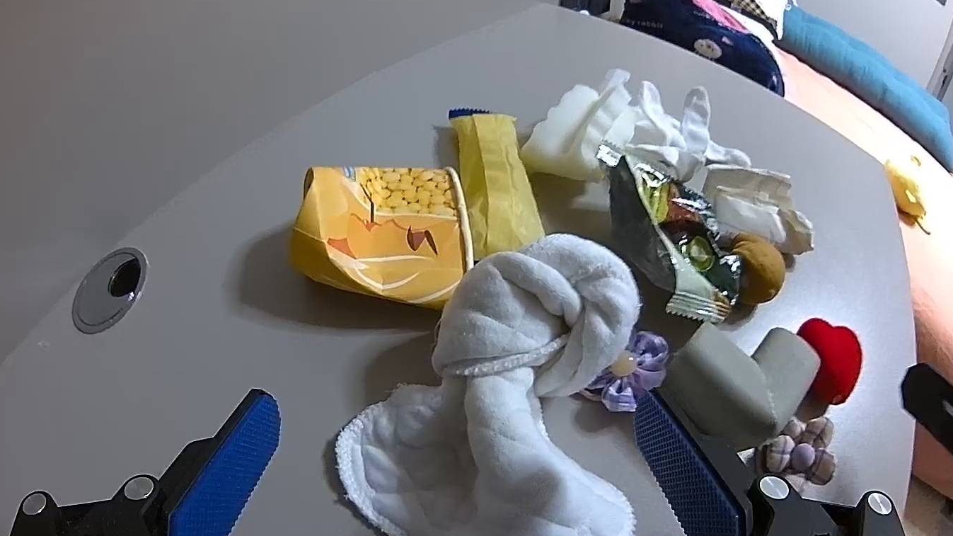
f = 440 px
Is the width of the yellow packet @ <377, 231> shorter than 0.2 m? Yes.
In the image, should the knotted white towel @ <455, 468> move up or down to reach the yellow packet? up
